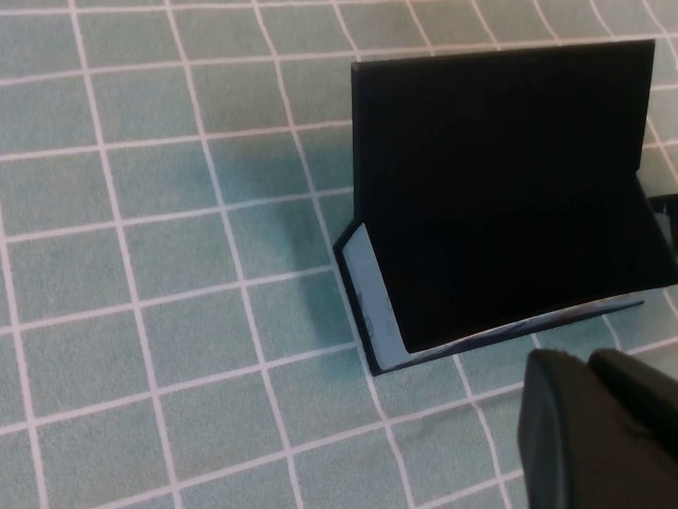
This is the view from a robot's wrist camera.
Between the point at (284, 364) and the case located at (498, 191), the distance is one hundred twenty-nine millimetres.
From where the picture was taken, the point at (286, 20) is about three hundred seventy-two millimetres away.
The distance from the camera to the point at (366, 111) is two hundred fifty-eight millimetres.
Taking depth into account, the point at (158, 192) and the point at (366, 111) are one hundred fourteen millimetres apart.
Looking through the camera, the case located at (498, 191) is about three hundred one millimetres away.
